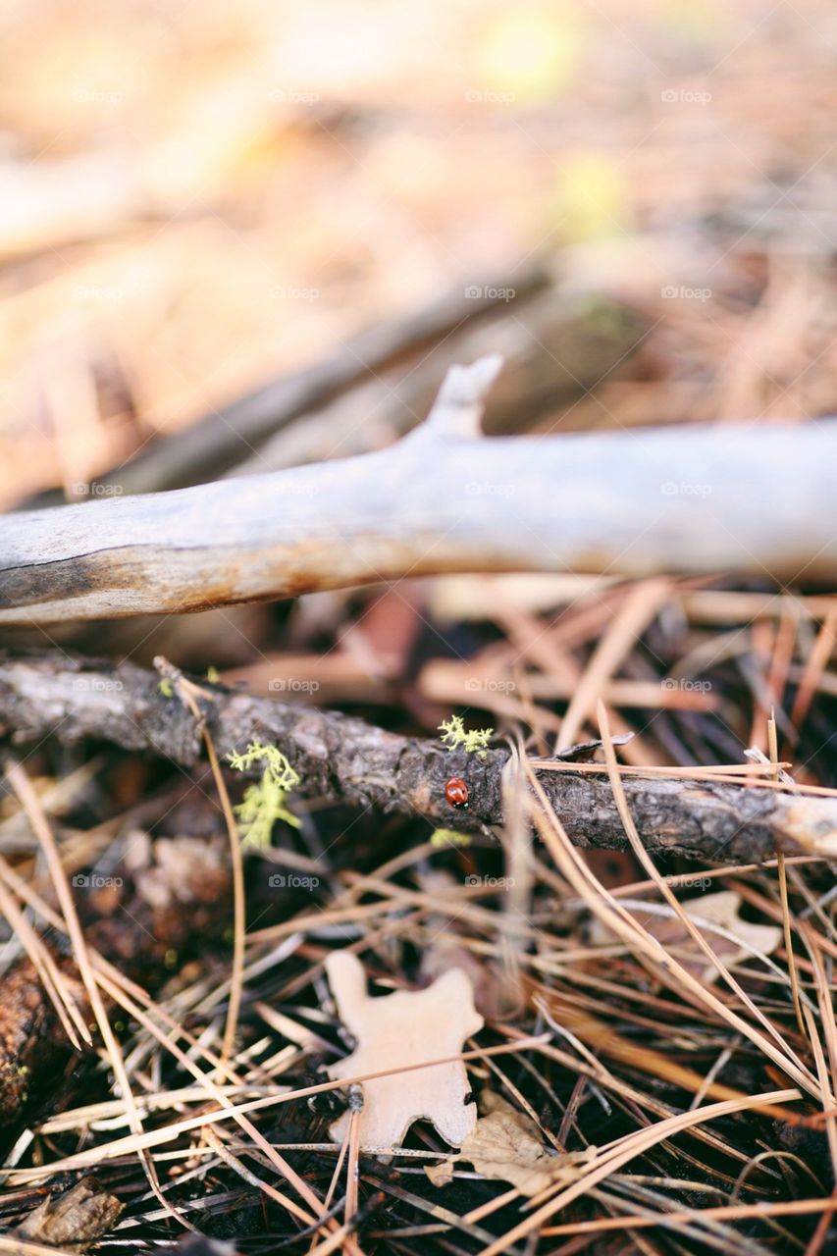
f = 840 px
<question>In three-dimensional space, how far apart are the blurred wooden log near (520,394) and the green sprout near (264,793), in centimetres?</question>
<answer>17.8 centimetres.</answer>
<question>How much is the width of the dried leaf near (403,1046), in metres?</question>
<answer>0.032 metres.</answer>
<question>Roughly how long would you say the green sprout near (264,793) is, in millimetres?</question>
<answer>22 millimetres.</answer>
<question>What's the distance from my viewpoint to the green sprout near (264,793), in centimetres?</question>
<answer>18.4 centimetres.</answer>
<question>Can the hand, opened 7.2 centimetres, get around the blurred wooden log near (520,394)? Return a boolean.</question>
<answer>True</answer>
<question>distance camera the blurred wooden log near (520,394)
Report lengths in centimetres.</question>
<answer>29.7 centimetres.</answer>
